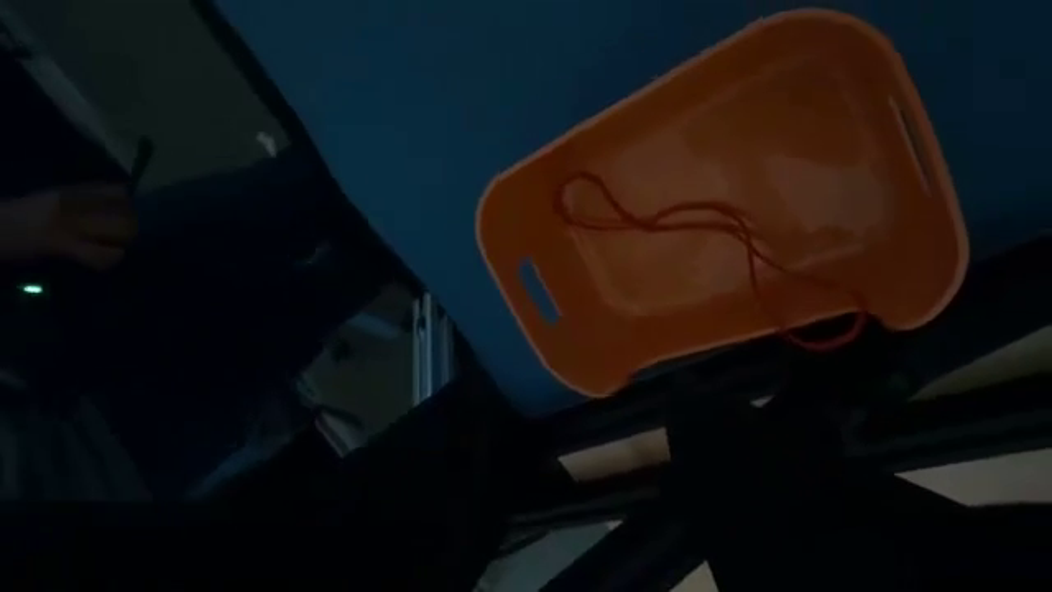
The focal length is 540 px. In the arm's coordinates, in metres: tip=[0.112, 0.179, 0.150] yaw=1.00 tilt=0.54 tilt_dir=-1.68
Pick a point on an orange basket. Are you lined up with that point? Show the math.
Orange basket: at (779, 130)
Going straight down, the gripper lands at: (726, 169)
Offset right in the image ≈ 0.017 m
Offset up in the image ≈ 0.018 m
Image right, in the arm's axes = (cos(yaw), sin(yaw)) = (cos(1.00), sin(1.00)) = (0.540, 0.841)
Image up, in the arm's axes = (-sin(yaw), cos(yaw)) = (-0.841, 0.540)
Move = offset right × image right + offset up × image up = 0.017 × (0.540, 0.841) + 0.018 × (-0.841, 0.540) = (-0.006, 0.024) m
Goal = tip + move = (0.112, 0.179) + (-0.006, 0.024) = (0.106, 0.203) m
Distance to move = √((-0.006)² + 0.024²) = 0.025 m
Lined up (within 0.02 m)? 0.025 ≥ 0.02, so no
